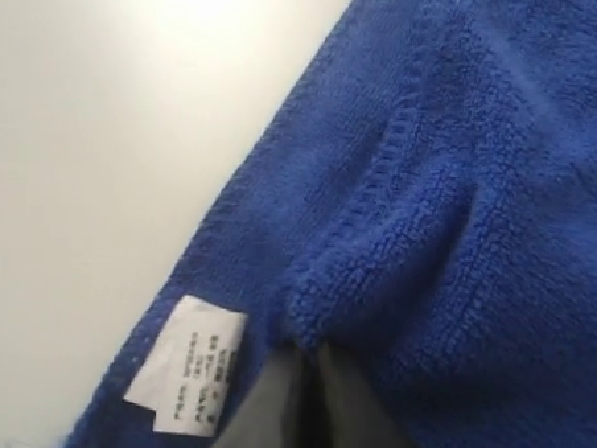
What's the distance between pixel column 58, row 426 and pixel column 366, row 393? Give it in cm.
around 8.2 centimetres
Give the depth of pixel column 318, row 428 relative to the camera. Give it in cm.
around 10.1 centimetres
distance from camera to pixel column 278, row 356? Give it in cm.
around 10.8 centimetres
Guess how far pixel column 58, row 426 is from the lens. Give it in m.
around 0.145 metres
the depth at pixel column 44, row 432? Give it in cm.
around 14.4 centimetres
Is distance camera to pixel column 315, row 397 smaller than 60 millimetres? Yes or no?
no
